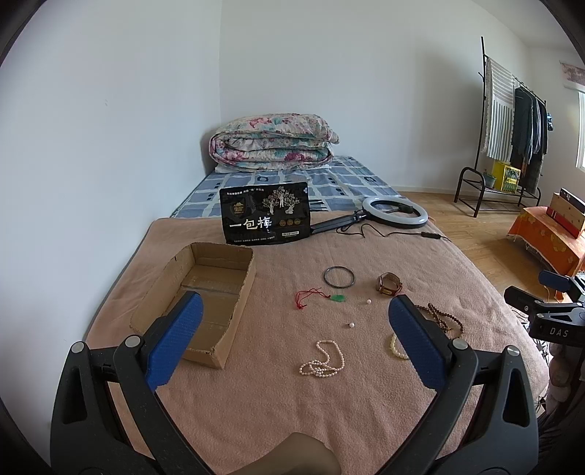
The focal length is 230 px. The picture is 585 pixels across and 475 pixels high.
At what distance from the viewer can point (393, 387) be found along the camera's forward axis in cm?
25.7

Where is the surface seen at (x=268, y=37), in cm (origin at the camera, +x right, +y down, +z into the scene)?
(-19.0, -145.5, 122.3)

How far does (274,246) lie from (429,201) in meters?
1.735

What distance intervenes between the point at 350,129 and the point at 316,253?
143.7cm

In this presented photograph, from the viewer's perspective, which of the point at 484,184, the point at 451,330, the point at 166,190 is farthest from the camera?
the point at 484,184

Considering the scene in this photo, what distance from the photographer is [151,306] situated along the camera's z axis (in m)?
0.342

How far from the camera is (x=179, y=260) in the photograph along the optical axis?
45.4 cm

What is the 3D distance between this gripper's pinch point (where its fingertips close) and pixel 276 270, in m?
0.388

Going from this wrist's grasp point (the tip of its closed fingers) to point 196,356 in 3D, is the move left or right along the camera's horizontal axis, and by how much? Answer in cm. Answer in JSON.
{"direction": "left", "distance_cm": 14.1}

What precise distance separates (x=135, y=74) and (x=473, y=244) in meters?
1.915

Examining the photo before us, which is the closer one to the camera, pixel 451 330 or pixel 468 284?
pixel 451 330

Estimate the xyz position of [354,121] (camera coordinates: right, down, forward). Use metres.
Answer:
(0.488, -0.871, 1.610)

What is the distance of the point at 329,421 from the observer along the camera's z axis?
0.221 m

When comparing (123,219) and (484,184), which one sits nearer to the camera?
(123,219)

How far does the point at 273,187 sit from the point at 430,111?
1.879 m

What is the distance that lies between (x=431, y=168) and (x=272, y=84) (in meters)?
1.616

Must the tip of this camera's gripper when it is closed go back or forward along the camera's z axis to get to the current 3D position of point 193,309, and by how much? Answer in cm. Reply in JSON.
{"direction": "back", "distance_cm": 3.3}

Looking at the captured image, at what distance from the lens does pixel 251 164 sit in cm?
124.2

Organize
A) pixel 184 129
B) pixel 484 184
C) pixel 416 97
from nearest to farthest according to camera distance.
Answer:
1. pixel 184 129
2. pixel 484 184
3. pixel 416 97

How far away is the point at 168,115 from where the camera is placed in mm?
727

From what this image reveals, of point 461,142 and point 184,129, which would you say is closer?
point 184,129

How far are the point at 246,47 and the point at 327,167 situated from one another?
1.137 meters

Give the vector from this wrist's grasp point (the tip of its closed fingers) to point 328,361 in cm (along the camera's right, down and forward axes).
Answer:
(5.6, 17.3, 17.9)

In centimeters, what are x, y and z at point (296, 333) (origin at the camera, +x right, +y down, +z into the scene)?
(0.5, 17.7, 36.0)

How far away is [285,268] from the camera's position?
51.8 centimetres

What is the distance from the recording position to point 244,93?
1446mm

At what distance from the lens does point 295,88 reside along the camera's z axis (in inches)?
57.47
